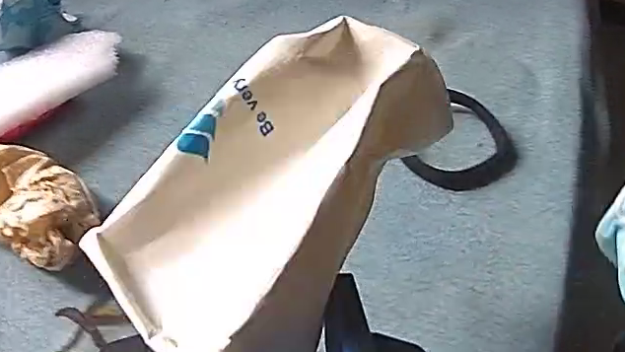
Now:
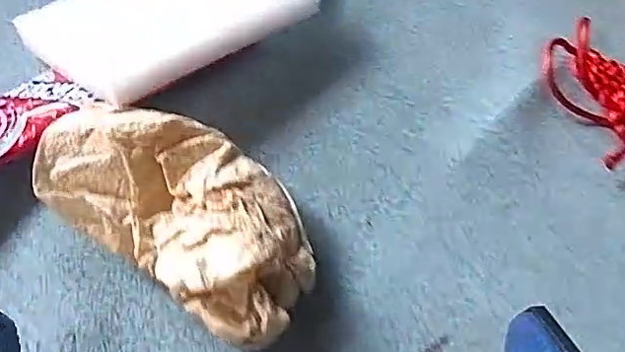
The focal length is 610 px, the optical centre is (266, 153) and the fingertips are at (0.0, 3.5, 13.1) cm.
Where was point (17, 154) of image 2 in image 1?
out of view
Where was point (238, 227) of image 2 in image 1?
[43, 197]
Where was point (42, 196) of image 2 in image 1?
out of view
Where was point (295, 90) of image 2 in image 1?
[104, 128]
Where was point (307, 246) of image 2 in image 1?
[95, 214]
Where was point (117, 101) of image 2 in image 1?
out of view
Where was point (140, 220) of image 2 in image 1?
out of view
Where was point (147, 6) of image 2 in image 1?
[1, 82]
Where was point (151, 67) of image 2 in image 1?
[1, 118]
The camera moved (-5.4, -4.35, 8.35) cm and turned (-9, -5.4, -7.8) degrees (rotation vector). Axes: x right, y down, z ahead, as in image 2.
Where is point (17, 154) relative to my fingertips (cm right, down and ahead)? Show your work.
Match in image 1: out of view, so can't triangulate
Estimated depth ≈ 16.7 cm
Right of the camera ≈ -7.3 cm
Down from the camera ≈ 0.0 cm
From the fingertips = (right, down, depth) - fingertips = (-7.3, 0.0, 16.7) - (0.0, 3.5, 13.1) = (-7.3, -3.5, 3.6) cm
If I closed now, would that point be between the fingertips? no
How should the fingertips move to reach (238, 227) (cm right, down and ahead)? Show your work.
Match in image 1: (43, 197)
Lens distortion: small
With the camera's turn undone = (43, 197) rotated by (9, 5.4, 7.8) degrees = (108, 75)
Shift in y = 75 - 227 = -152 px
Pixels from centre = 75 - 153 = -78 px
Depth = (focal length · move down - pixels from centre · move ahead) / shift = (610 · (-4.35) - (-78) · 8.35) / (-152) = (-2653.5 - (-651.3)) / (-152) = -2002.2 / (-152) = 13.2 cm
Right of the camera = (x - centre x) · depth / focal length = (238 - 266) · 13.2 / 610 = -0.6 cm
Down from the camera = (y - centre y) · depth / focal length = (227 - 153) · 13.2 / 610 = 1.6 cm
From the fingertips = (right, down, depth) - fingertips = (-0.6, 1.6, 13.2) - (0.0, 3.5, 13.1) = (-0.6, -1.9, 0.1) cm
If I closed now, would that point be between the fingertips? maybe
